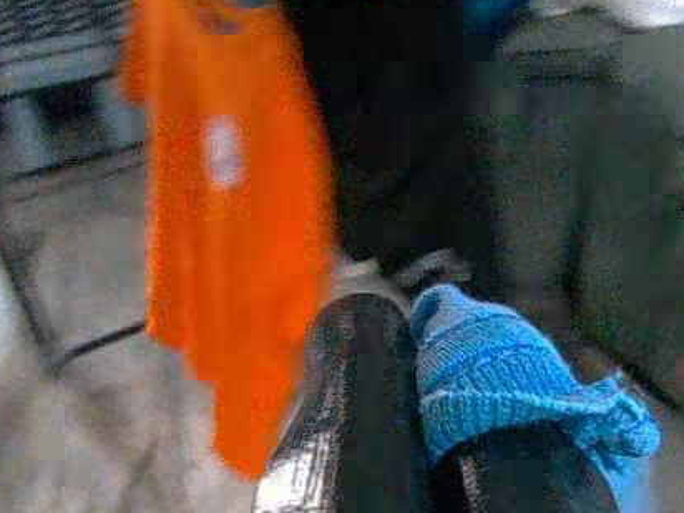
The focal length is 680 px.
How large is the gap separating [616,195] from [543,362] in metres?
1.042

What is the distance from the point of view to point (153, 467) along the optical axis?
39.14 inches

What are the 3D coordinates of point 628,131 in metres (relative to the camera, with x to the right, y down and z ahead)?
(0.414, -0.179, 0.969)

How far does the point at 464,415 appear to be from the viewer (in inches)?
2.56

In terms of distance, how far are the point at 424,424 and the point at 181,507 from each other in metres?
0.962

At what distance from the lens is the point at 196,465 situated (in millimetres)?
992

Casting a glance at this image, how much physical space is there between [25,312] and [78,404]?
170 millimetres

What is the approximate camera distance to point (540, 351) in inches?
2.77

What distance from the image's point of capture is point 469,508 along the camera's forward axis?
5.9 cm

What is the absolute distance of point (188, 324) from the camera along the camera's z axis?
2.891 feet

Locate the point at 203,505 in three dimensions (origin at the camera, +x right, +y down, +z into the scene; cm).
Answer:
(-19.6, 35.3, 93.7)

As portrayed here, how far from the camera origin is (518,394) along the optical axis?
6.4 cm

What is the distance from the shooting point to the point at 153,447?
1.023m

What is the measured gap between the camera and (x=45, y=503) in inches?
37.63

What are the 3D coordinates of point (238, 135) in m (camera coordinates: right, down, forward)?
(-0.108, -0.126, 0.715)
